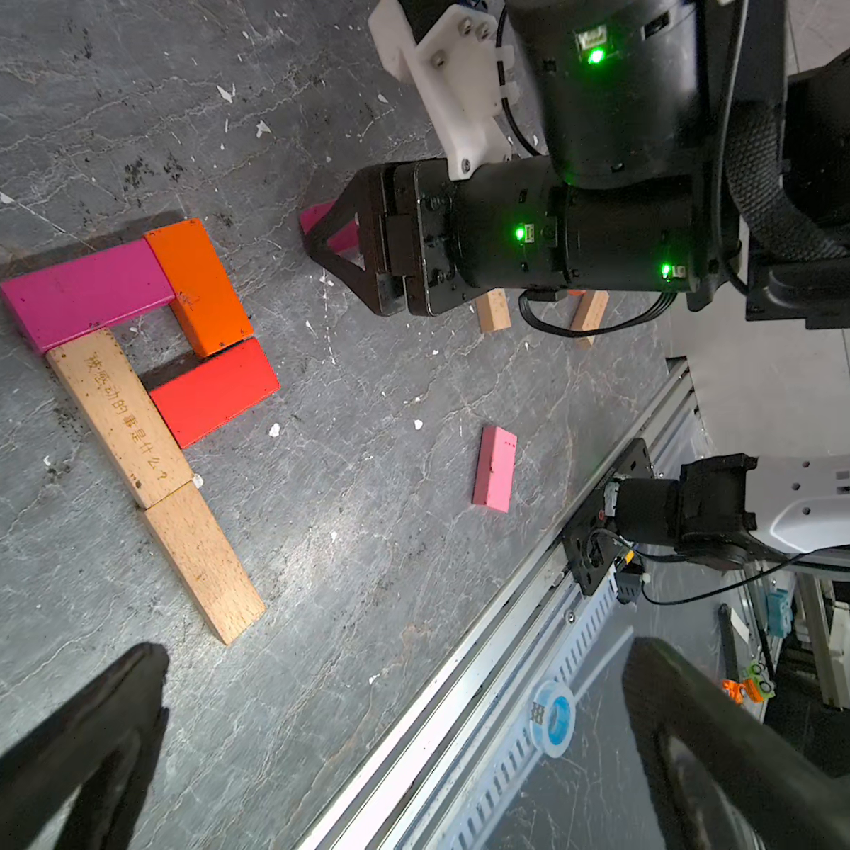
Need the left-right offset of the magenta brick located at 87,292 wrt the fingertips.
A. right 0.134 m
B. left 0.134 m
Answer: B
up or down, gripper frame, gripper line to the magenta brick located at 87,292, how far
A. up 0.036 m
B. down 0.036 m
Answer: A
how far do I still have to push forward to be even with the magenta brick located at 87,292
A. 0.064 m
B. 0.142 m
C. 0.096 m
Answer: B
